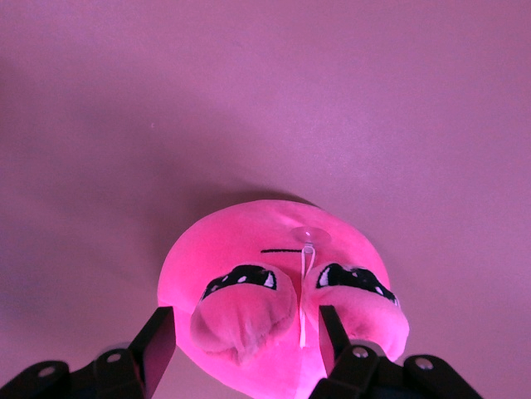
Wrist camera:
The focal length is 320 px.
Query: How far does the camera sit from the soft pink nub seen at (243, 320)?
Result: 141 millimetres
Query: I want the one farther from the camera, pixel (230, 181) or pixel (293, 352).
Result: pixel (230, 181)
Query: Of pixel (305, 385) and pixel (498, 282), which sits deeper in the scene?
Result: pixel (498, 282)
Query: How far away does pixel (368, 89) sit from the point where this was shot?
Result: 290 millimetres
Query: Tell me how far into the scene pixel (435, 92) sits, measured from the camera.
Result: 292 millimetres
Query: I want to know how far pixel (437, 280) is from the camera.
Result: 335 millimetres
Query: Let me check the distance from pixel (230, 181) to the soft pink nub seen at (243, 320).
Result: 181 millimetres
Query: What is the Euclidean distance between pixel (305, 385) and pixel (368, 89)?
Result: 244 millimetres
